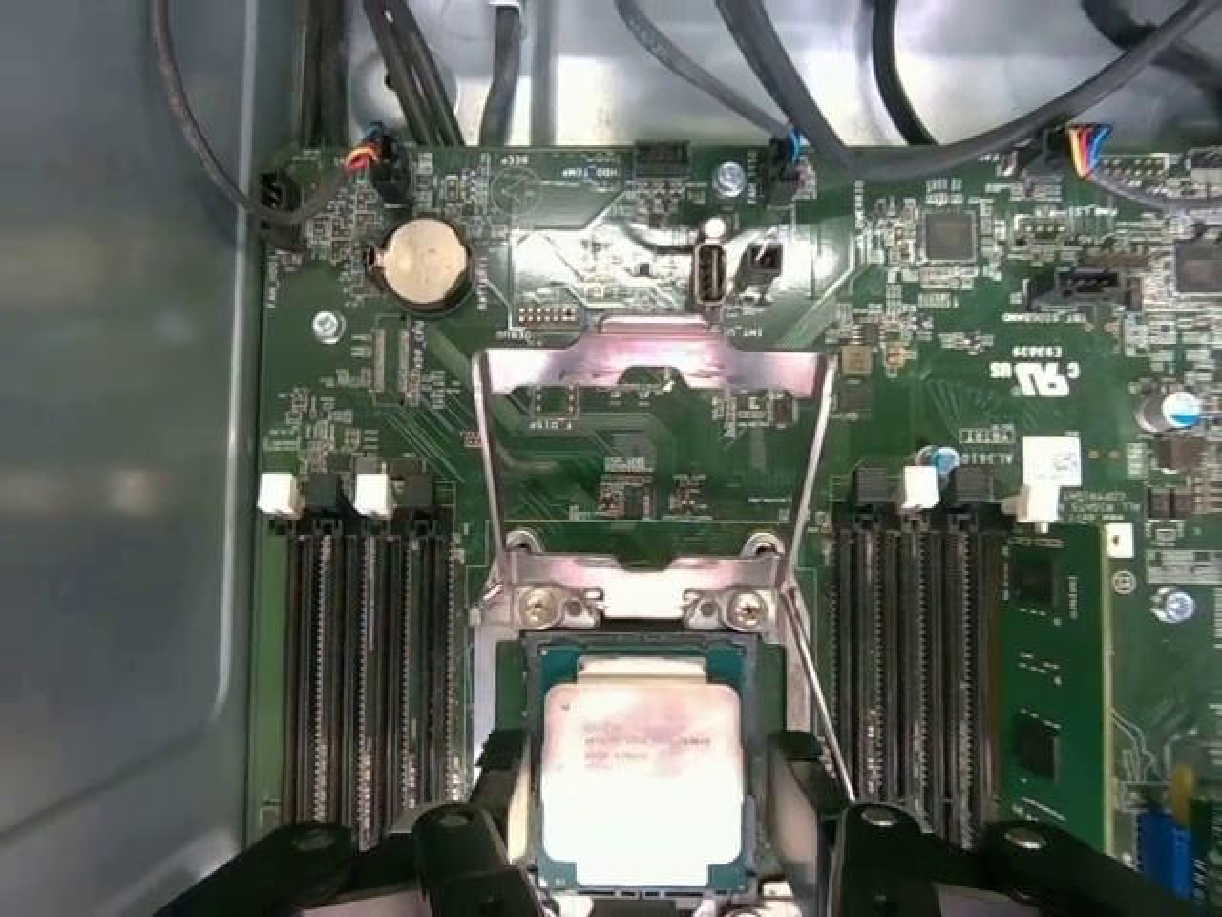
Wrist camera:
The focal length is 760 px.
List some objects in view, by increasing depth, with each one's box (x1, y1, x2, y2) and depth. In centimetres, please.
1. black cable: [151, 0, 348, 225], 13.9 cm
2. green motherboard: [250, 145, 1222, 862], 16.0 cm
3. blue connector: [1136, 810, 1193, 900], 16.0 cm
4. black cable: [716, 0, 1222, 181], 16.1 cm
5. cylindrical capacitor: [1136, 390, 1201, 434], 16.5 cm
6. cylindrical capacitor: [915, 445, 960, 478], 16.6 cm
7. black USB port: [691, 241, 727, 308], 16.6 cm
8. black RAM slot: [943, 531, 972, 844], 16.8 cm
9. metal CPU socket bracket: [472, 315, 848, 787], 16.8 cm
10. black RAM slot: [876, 531, 911, 800], 16.9 cm
11. black RAM slot: [899, 531, 928, 810], 16.9 cm
12. black RAM slot: [283, 535, 317, 823], 17.2 cm
13. cylindrical capacitor: [369, 216, 472, 317], 17.3 cm
14. black cable: [871, 0, 936, 145], 18.3 cm
15. black cable: [363, 0, 441, 147], 19.1 cm
16. black cable: [382, 0, 464, 147], 19.2 cm
17. black cable: [479, 6, 523, 147], 19.4 cm
18. black cable: [319, 0, 349, 147], 19.6 cm

